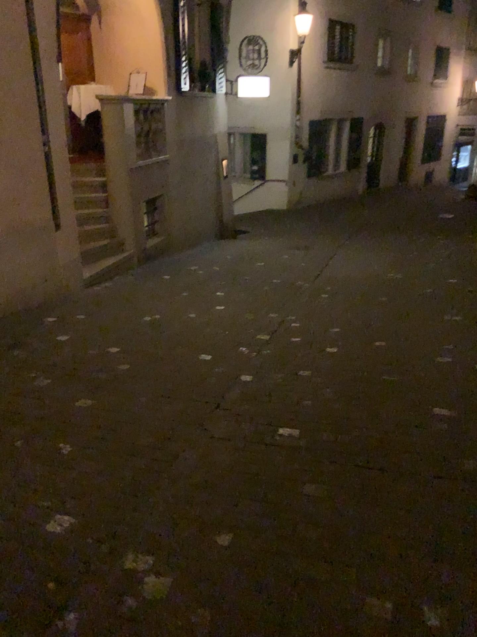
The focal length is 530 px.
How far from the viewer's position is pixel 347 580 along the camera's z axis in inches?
73.3

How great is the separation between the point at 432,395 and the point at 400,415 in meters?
0.43

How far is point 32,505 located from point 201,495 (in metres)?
0.72

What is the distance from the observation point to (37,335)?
174 inches

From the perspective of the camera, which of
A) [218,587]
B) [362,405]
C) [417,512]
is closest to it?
[218,587]

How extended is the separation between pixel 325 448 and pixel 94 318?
286 cm

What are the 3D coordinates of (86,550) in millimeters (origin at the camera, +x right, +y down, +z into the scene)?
(-573, 906, 2016)

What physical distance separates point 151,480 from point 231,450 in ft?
1.60

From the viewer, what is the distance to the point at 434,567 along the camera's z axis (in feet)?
6.35

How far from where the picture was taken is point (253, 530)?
2143mm

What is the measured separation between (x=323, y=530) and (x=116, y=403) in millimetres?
1619

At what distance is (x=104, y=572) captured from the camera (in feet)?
6.24

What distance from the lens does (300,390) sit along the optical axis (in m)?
3.61

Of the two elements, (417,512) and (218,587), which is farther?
(417,512)

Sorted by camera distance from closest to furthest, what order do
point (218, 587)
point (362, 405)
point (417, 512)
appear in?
point (218, 587), point (417, 512), point (362, 405)

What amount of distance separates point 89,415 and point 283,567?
1602mm

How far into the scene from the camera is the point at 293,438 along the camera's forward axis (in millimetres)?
2949

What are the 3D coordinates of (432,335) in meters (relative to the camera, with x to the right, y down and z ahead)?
(1.74, 0.22, 4.74)

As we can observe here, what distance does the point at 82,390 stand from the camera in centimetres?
343

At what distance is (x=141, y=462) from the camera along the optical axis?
264cm

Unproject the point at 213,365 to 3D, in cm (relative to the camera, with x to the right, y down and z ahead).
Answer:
(-18, 41, 403)
